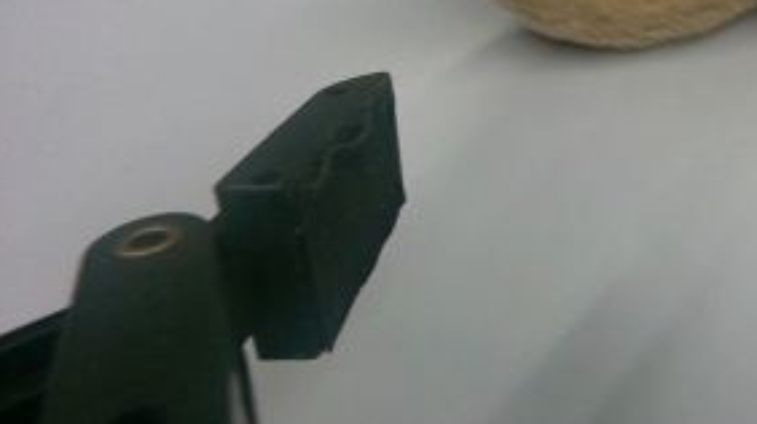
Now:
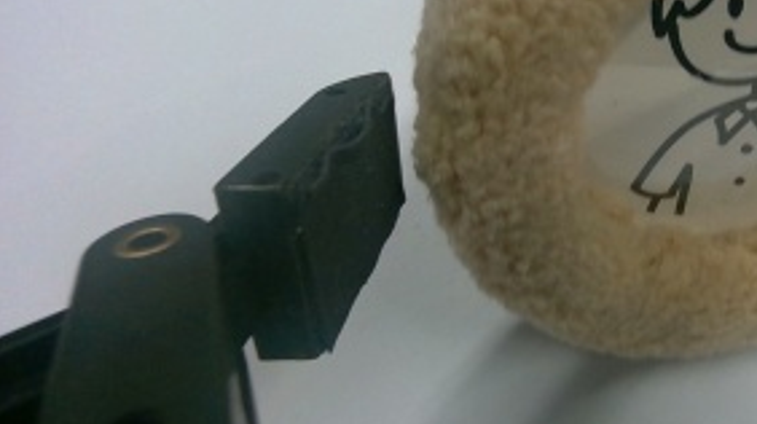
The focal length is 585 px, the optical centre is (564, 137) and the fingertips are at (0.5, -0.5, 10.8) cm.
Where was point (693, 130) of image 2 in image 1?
out of view
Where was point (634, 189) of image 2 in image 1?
out of view
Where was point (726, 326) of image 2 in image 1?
[647, 40]
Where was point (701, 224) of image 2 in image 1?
out of view
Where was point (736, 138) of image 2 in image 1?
out of view
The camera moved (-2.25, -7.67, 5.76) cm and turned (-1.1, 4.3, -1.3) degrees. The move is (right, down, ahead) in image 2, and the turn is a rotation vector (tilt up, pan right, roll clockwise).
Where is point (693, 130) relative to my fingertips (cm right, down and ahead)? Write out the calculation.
Same point in image 1: out of view, so can't triangulate
Estimated depth ≈ 11.9 cm
Right of the camera = (x - centre x) × depth / focal length = (693 - 564) × 11.9 / 585 = 2.6 cm
Down from the camera = (y - centre y) × depth / focal length = (130 - 137) × 11.9 / 585 = -0.1 cm
Offset = (right, down, depth) - fingertips = (2.6, -0.1, 11.9) - (0.5, -0.5, 10.8) = (2.1, 0.4, 1.1) cm
Would closing now pinch that exact spot? maybe
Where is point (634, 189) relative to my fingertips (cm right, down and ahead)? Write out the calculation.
Same point in image 1: out of view, so can't triangulate
Estimated depth ≈ 12.2 cm
Right of the camera = (x - centre x) × depth / focal length = (634 - 564) × 12.2 / 585 = 1.5 cm
Down from the camera = (y - centre y) × depth / focal length = (189 - 137) × 12.2 / 585 = 1.1 cm
Offset = (right, down, depth) - fingertips = (1.5, 1.1, 12.2) - (0.5, -0.5, 10.8) = (1.0, 1.6, 1.4) cm
Would closing now pinch that exact spot? no
